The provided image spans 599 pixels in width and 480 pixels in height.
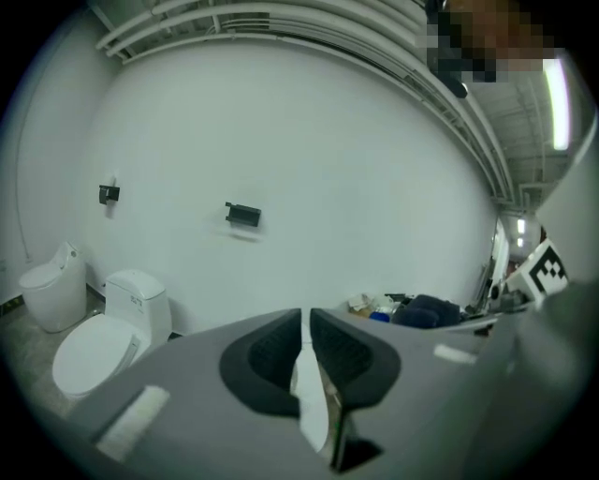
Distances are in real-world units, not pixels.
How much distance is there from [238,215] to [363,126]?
1021 mm

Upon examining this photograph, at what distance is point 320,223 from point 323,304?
0.552 metres

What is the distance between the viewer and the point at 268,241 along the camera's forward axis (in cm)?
79.9

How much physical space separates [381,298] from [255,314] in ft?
2.925

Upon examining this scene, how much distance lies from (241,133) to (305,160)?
0.416 meters

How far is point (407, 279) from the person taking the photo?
102.5 centimetres

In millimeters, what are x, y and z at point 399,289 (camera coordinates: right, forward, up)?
(810, 1022, -412)

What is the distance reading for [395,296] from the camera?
0.959 metres

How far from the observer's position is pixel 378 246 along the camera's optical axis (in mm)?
920

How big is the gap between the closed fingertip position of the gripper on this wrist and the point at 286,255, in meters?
0.727

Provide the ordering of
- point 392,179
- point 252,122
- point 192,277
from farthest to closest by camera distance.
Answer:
point 392,179, point 192,277, point 252,122

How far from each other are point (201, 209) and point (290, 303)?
801mm

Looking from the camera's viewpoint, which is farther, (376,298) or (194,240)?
(376,298)

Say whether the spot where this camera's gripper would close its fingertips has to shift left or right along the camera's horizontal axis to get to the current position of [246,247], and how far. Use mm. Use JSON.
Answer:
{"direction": "left", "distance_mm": 337}

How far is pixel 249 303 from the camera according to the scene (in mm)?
833

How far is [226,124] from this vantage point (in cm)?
64.2

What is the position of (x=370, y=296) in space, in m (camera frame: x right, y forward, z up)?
(0.488, 0.933, -0.411)

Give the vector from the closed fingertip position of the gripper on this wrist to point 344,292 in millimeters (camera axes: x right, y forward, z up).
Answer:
(284, 824, -316)

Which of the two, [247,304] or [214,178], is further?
[247,304]

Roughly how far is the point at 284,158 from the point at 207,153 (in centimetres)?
46.3

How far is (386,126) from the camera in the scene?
0.806 meters

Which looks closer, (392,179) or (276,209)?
(276,209)

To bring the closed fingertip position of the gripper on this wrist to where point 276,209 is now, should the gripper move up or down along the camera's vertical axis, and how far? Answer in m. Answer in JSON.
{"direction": "up", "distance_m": 0.229}

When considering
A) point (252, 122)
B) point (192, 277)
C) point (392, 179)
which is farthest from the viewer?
point (392, 179)

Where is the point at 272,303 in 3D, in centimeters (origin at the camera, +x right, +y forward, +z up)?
(-19.8, 85.8, -40.8)

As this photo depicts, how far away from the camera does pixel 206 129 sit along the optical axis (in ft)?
2.051

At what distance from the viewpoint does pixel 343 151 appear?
0.785 metres
